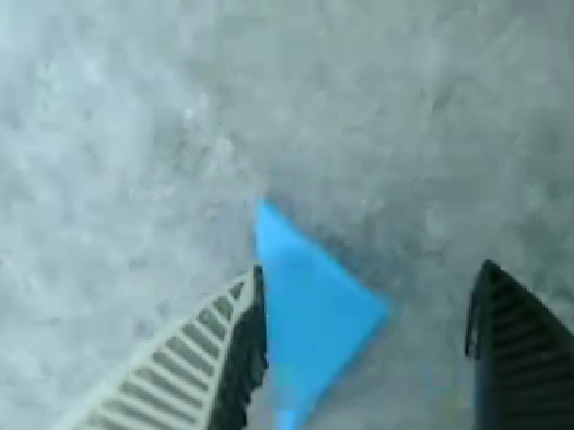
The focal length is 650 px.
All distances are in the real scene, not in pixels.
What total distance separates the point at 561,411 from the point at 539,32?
7.3cm

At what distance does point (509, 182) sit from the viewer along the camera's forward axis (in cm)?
12.7

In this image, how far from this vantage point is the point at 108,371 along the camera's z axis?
0.139 metres

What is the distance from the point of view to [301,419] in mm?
136

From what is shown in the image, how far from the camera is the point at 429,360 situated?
133 mm

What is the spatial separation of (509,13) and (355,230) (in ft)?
0.170

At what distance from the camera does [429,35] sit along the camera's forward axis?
126 millimetres

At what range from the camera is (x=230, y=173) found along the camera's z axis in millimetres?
132

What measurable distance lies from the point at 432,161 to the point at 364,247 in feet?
0.072

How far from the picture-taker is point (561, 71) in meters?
0.124

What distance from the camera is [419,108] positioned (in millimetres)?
127

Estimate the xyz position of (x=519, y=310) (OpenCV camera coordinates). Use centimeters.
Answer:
(3.9, 1.6, 10.9)

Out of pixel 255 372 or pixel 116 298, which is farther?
pixel 116 298

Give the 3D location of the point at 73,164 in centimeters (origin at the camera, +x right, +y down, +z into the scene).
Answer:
(-4.3, -1.0, 13.5)

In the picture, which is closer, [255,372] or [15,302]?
[255,372]

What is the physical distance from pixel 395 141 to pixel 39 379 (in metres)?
0.088

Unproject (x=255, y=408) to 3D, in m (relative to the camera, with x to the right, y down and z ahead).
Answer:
(-0.006, 0.040, 0.137)

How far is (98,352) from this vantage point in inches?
5.47

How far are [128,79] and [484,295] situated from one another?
8.0 cm

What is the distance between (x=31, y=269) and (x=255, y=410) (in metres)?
0.054
